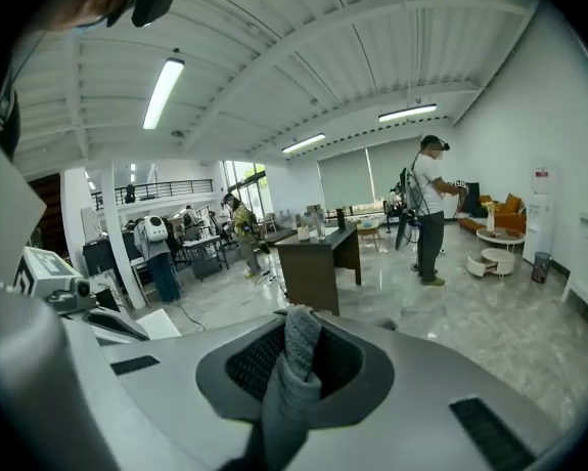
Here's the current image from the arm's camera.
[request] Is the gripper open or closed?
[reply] It isn't clear from this photo whether the gripper is open or closed.
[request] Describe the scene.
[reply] This is a wide, bright indoor space with white walls, a ribbed white ceiling and a shiny grey floor. Several people stand around the room, some wearing backpacks, with a dark table near the middle and a seating area on the right. In the foreground, a grey cloth-like item hangs over a dark recess in a grey surface.
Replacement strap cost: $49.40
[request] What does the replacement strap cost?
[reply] The replacement strap costs $49.40.
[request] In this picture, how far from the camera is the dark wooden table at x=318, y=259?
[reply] 3.5 ft
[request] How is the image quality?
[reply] The view is wide-angle and distorted, with dark corners and some softness, but the room is well lit.
